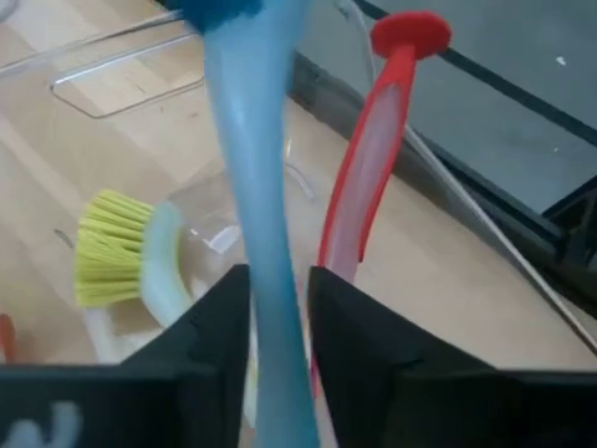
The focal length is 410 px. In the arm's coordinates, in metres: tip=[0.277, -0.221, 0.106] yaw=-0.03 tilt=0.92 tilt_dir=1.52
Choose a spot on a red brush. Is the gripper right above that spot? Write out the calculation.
Red brush: at (374, 137)
Going straight down, the gripper lands at: (280, 291)
Gap right in the picture ≈ 0.035 m
Gap up in the picture ≈ 0.056 m
Picture right, in the arm's axes = (cos(yaw), sin(yaw)) = (cos(-0.03), sin(-0.03)) = (1.000, -0.030)
Picture up, in the arm's axes = (-sin(yaw), cos(yaw)) = (0.030, 1.000)
Move = gap right × picture right + gap up × picture up = 0.035 × (1.000, -0.030) + 0.056 × (0.030, 1.000) = (0.037, 0.055) m
Goal = tip + move = (0.277, -0.221) + (0.037, 0.055) = (0.314, -0.166) m
Distance to move = √(0.037² + 0.055²) = 0.066 m
Lined up (within 0.02 m)? 0.066 ≥ 0.02, so no
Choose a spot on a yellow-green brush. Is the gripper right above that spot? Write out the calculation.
Yellow-green brush: at (115, 264)
Going straight down, the gripper lands at: (280, 291)
Gap right in the picture ≈ -0.068 m
Gap up in the picture ≈ 0.042 m
Picture right, in the arm's axes = (cos(yaw), sin(yaw)) = (cos(-0.03), sin(-0.03)) = (1.000, -0.030)
Picture up, in the arm's axes = (-sin(yaw), cos(yaw)) = (0.030, 1.000)
Move = gap right × picture right + gap up × picture up = -0.068 × (1.000, -0.030) + 0.042 × (0.030, 1.000) = (-0.067, 0.044) m
Goal = tip + move = (0.277, -0.221) + (-0.067, 0.044) = (0.210, -0.177) m
Distance to move = √((-0.067)² + 0.044²) = 0.080 m
Lined up (within 0.02 m)? 0.080 ≥ 0.02, so no
